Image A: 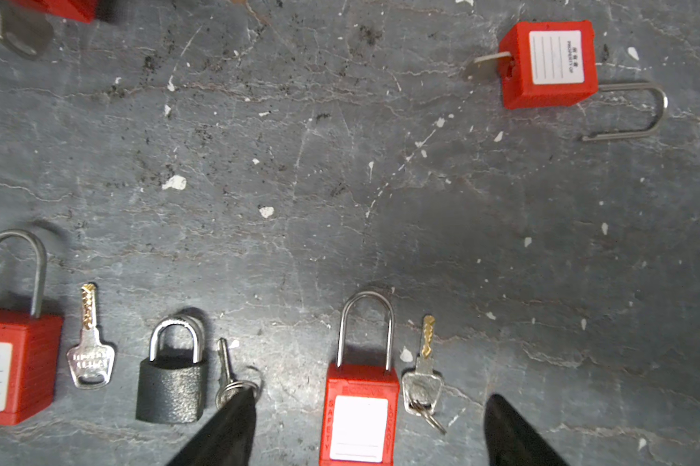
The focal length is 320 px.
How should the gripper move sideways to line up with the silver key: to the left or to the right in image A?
left
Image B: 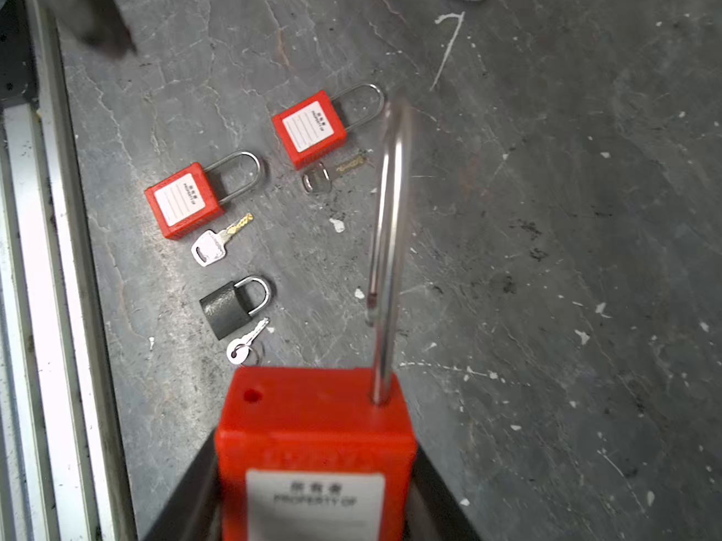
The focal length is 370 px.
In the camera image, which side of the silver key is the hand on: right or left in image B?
right
